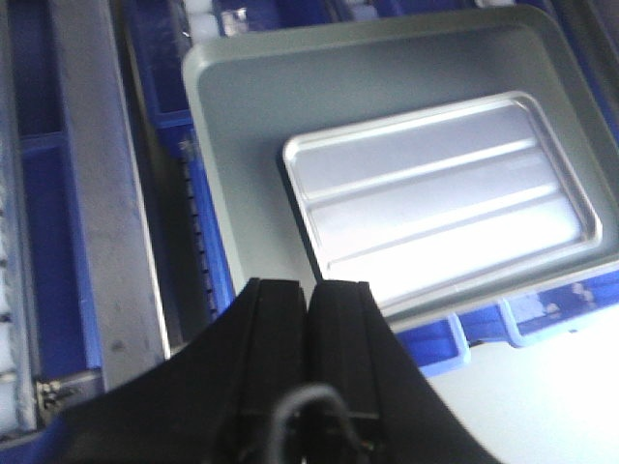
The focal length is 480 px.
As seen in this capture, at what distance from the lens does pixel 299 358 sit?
0.084 m

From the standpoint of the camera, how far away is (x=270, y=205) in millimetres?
343

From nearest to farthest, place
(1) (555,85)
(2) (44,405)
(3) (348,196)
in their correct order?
(2) (44,405) → (3) (348,196) → (1) (555,85)

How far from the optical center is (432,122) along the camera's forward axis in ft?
1.288

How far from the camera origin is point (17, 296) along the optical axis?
0.279 meters

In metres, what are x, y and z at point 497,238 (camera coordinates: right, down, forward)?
(0.152, 0.021, 0.365)

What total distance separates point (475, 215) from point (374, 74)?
141 millimetres

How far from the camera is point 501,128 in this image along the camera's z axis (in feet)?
1.326

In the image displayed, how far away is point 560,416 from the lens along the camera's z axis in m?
1.191

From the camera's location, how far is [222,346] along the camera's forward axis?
8.3cm

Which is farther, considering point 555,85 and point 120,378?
point 555,85

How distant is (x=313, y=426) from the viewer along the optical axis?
0.253 feet

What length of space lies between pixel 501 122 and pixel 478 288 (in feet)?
0.474

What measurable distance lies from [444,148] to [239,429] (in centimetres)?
35.0

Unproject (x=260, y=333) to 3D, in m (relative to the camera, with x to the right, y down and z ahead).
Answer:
(-0.007, 0.023, 0.090)

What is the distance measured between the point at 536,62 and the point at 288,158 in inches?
10.14

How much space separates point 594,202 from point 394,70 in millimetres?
198

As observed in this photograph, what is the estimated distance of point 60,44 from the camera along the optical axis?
1.105 ft

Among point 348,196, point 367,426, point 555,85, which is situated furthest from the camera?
point 555,85

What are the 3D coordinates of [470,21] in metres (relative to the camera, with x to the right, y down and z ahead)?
(0.156, -0.171, 0.435)

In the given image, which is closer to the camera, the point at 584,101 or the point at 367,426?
the point at 367,426

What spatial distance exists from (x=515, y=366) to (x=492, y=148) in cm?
101.4
